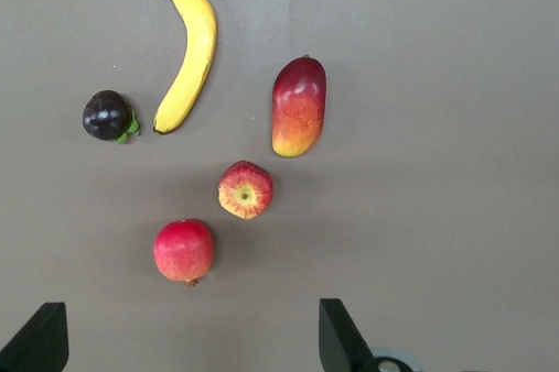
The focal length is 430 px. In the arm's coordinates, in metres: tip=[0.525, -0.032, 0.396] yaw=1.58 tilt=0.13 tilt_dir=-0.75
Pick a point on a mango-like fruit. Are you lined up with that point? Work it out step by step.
Mango-like fruit: pixel (301, 80)
Spot straight below the gripper: (242, 140)
Error right in the image: about 0.070 m
Error up in the image: about 0.076 m
Image right, in the arm's axes = (cos(yaw), sin(yaw)) = (cos(1.58), sin(1.58)) = (-0.009, 1.000)
Image up, in the arm's axes = (-sin(yaw), cos(yaw)) = (-1.000, -0.009)
Move = error right * image right + error up * image up = 0.070 * (-0.009, 1.000) + 0.076 * (-1.000, -0.009) = (-0.077, 0.069) m
Goal = tip + move = (0.525, -0.032) + (-0.077, 0.069) = (0.448, 0.037) m
Distance to move = sqrt((-0.077)^2 + 0.069^2) = 0.103 m
Lined up (within 0.02 m)? 0.103 >= 0.02, so no
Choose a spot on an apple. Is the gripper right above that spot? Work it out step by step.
Apple: pixel (245, 183)
Spot straight below the gripper: (242, 140)
Error right in the image: about 0.005 m
Error up in the image: about -0.044 m
Image right, in the arm's axes = (cos(yaw), sin(yaw)) = (cos(1.58), sin(1.58)) = (-0.009, 1.000)
Image up, in the arm's axes = (-sin(yaw), cos(yaw)) = (-1.000, -0.009)
Move = error right * image right + error up * image up = 0.005 * (-0.009, 1.000) + (-0.044) * (-1.000, -0.009) = (0.044, 0.005) m
Goal = tip + move = (0.525, -0.032) + (0.044, 0.005) = (0.569, -0.027) m
Distance to move = sqrt(0.044^2 + 0.005^2) = 0.044 m
Lined up (within 0.02 m)? 0.044 >= 0.02, so no
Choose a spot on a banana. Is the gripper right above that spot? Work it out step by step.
Banana: pixel (193, 7)
Spot straight below the gripper: (242, 140)
Error right in the image: about -0.055 m
Error up in the image: about 0.166 m
Image right, in the arm's axes = (cos(yaw), sin(yaw)) = (cos(1.58), sin(1.58)) = (-0.009, 1.000)
Image up, in the arm's axes = (-sin(yaw), cos(yaw)) = (-1.000, -0.009)
Move = error right * image right + error up * image up = -0.055 * (-0.009, 1.000) + 0.166 * (-1.000, -0.009) = (-0.166, -0.056) m
Goal = tip + move = (0.525, -0.032) + (-0.166, -0.056) = (0.359, -0.088) m
Distance to move = sqrt((-0.166)^2 + (-0.056)^2) = 0.175 m
Lined up (within 0.02 m)? 0.175 >= 0.02, so no
